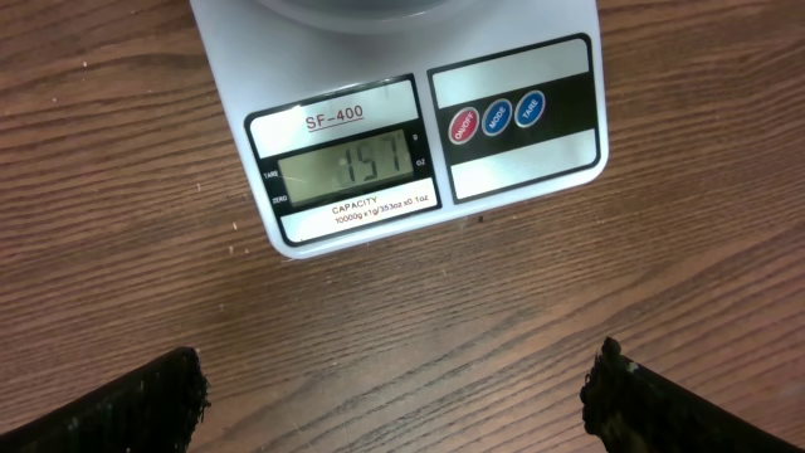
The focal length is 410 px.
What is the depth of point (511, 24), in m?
0.159
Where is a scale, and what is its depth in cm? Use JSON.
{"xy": [239, 76], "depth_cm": 15.1}
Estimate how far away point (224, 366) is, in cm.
19.2
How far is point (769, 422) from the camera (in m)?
0.230
